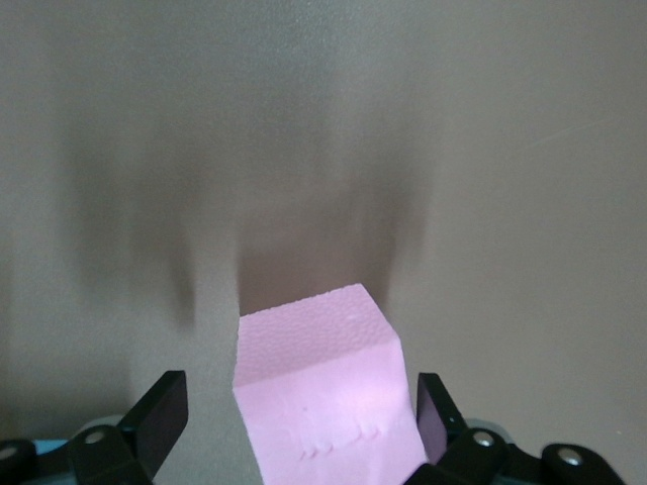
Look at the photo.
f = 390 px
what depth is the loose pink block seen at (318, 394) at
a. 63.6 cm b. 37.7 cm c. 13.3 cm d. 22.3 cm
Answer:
c. 13.3 cm
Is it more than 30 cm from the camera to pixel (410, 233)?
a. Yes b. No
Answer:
b. No
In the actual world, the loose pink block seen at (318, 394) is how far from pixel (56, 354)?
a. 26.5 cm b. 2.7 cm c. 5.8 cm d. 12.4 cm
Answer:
d. 12.4 cm
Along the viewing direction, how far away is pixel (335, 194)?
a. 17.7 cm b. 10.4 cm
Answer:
a. 17.7 cm
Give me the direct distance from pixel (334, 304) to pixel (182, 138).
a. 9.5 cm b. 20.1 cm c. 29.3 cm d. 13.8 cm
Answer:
a. 9.5 cm
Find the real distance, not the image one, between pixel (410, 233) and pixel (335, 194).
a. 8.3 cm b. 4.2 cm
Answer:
b. 4.2 cm
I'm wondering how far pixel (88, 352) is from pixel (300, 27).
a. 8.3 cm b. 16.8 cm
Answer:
b. 16.8 cm
